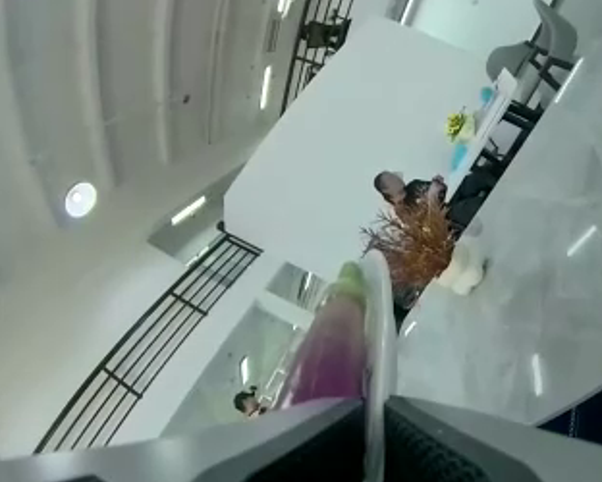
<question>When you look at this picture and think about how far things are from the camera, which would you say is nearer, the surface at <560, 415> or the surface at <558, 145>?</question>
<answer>The surface at <560, 415>, I think.</answer>
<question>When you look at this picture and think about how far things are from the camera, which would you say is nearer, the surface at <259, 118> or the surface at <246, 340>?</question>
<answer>The surface at <246, 340>, I think.</answer>
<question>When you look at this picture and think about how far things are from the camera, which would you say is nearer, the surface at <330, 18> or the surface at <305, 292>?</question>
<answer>The surface at <330, 18>, I think.</answer>
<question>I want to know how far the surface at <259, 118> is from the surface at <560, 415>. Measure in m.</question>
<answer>I'd say 9.50 meters.</answer>
